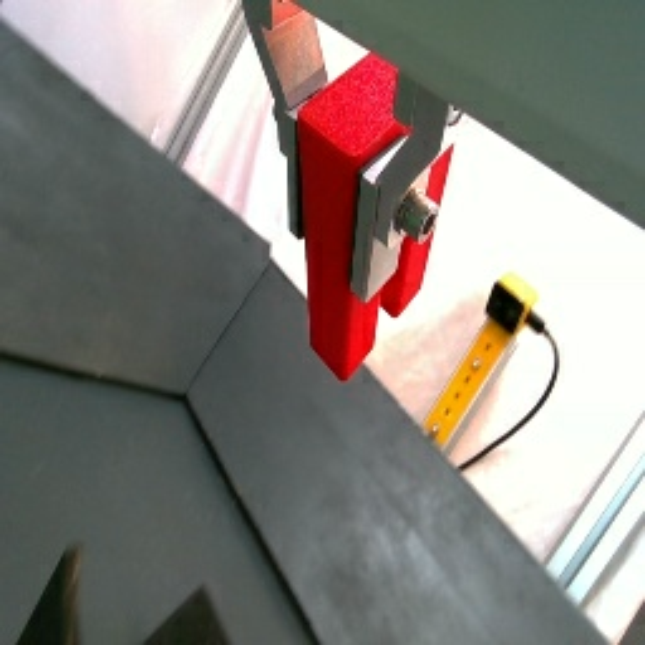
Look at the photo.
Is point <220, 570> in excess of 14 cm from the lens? yes
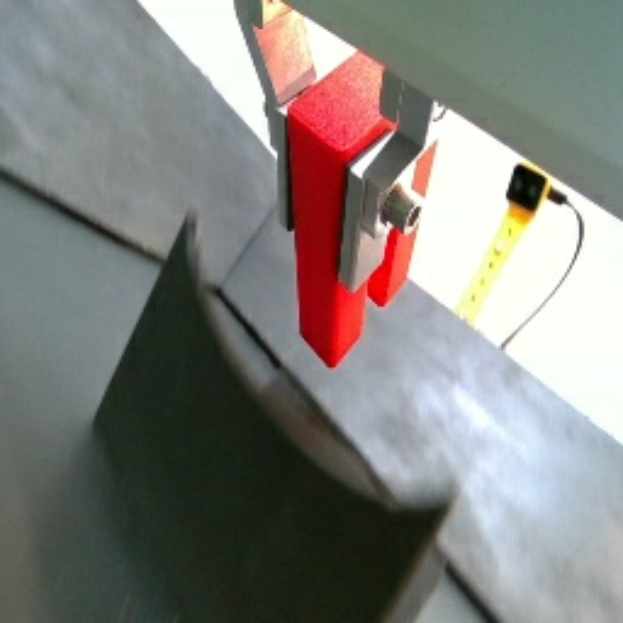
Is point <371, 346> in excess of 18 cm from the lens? yes
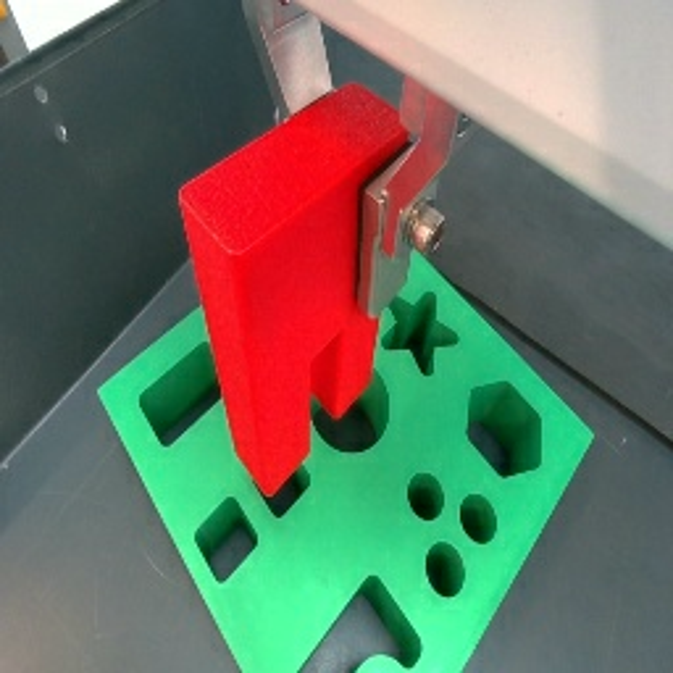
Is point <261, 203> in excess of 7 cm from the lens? yes
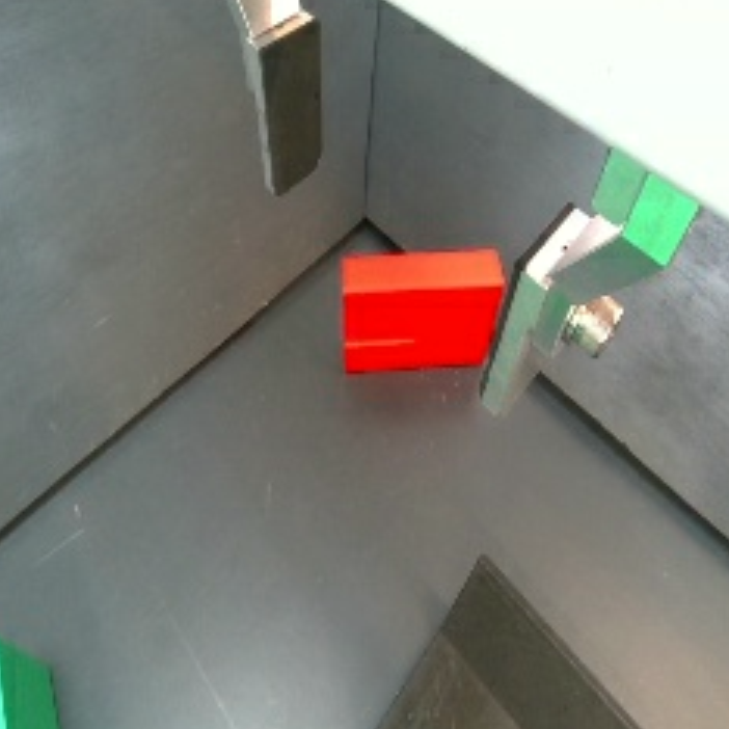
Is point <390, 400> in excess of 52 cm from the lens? no
